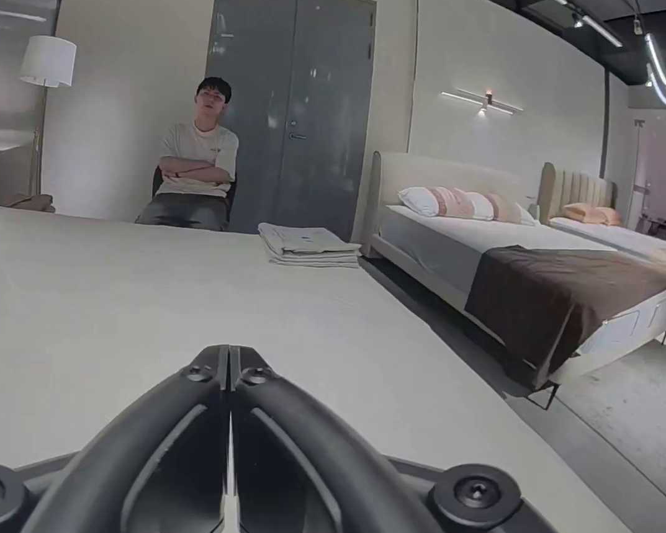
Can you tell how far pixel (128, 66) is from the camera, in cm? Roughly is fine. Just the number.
209
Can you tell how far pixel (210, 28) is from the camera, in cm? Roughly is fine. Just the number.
223
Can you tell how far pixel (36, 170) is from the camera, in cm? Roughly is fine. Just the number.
200
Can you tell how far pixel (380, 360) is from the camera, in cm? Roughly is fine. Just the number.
66
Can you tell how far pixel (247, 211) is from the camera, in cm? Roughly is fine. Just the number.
285
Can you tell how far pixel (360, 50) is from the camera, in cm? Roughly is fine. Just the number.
270
